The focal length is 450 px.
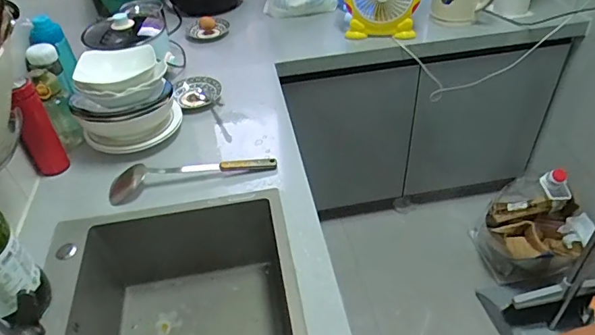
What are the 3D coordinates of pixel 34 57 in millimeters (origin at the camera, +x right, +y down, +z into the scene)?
(-626, -260, 1065)

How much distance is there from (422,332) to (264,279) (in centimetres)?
100.2

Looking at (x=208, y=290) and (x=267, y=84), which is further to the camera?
(x=267, y=84)

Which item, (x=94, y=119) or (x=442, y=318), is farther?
(x=442, y=318)

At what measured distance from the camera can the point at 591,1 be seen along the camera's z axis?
4.971ft

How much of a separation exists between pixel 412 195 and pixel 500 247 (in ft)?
1.697

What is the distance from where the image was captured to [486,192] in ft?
6.696

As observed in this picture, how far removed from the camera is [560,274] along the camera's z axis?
5.510 ft

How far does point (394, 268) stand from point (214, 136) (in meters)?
1.005

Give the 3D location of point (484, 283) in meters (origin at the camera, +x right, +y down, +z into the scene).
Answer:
(0.756, 0.469, 1.816)

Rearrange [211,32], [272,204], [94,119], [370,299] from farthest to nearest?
[370,299]
[211,32]
[94,119]
[272,204]

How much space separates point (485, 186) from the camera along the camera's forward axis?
2057 mm

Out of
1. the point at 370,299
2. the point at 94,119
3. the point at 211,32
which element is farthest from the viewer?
the point at 370,299

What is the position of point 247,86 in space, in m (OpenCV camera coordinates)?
(-0.186, -0.299, 1.663)

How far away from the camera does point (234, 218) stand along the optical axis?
3.213 feet

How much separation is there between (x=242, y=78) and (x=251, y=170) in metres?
0.760

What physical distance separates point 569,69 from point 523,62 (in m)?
0.301

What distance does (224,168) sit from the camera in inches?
38.70

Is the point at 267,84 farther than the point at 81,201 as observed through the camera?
Yes

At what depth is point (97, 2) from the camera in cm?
173.9

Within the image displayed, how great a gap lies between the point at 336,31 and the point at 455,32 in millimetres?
426

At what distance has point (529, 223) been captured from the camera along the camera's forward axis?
1.608 m

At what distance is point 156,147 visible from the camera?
1.156 metres
